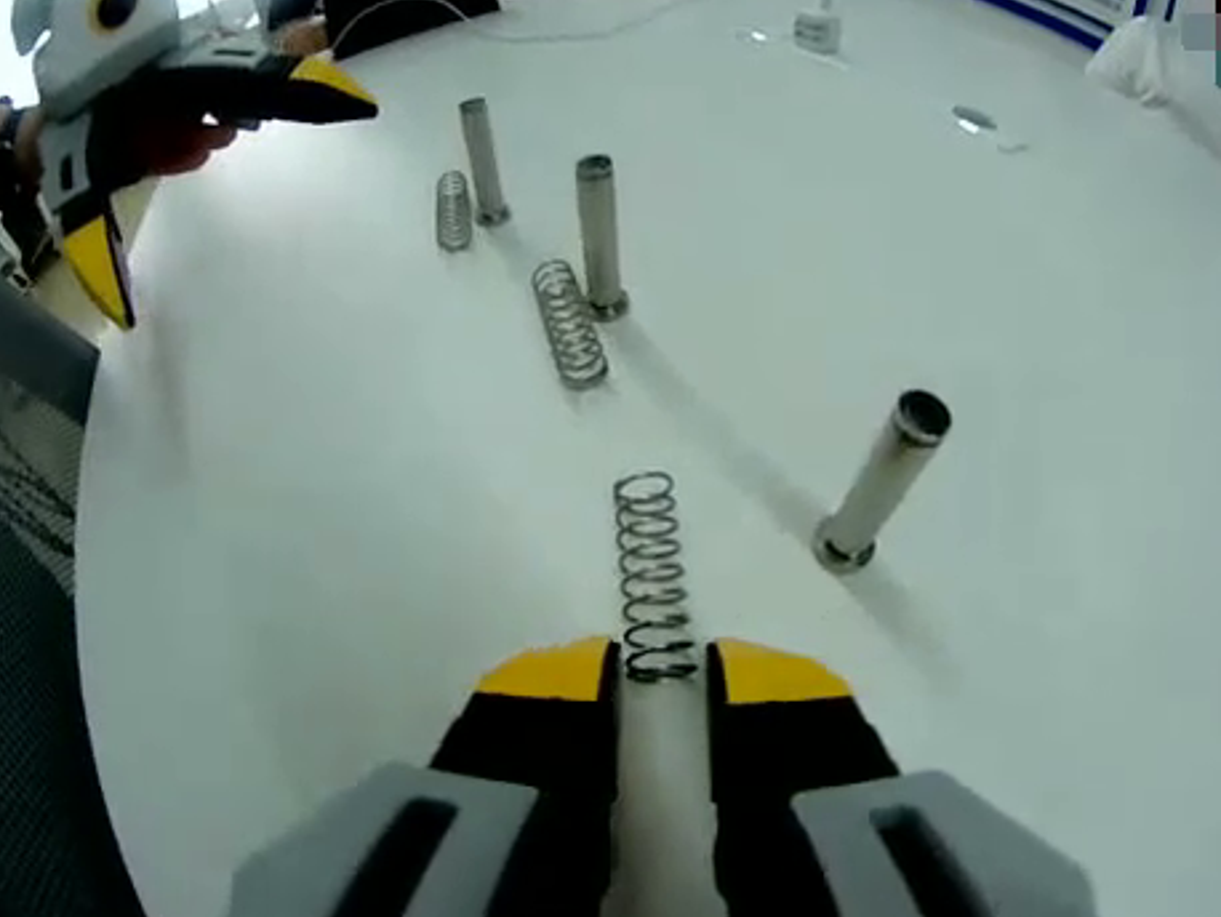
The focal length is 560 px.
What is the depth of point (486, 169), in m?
0.221
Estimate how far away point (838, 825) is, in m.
0.045
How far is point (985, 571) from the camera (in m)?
0.131
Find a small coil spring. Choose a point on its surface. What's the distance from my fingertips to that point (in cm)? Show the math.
Where the fingertips would meet: at (682, 634), depth ~ 12.5 cm
Small coil spring: at (659, 641), depth ~ 12.3 cm
Ahead = object depth - fingertip depth = 12.3 - 12.5 = -0.2 cm
Right of the fingertips ~ -0.5 cm
Down from the fingertips ~ 0.1 cm
Total distance = sqrt(ahead**2 + right**2 + down**2) = sqrt((-0.2)**2 + (-0.5)**2 + 0.1**2) = 0.5 cm
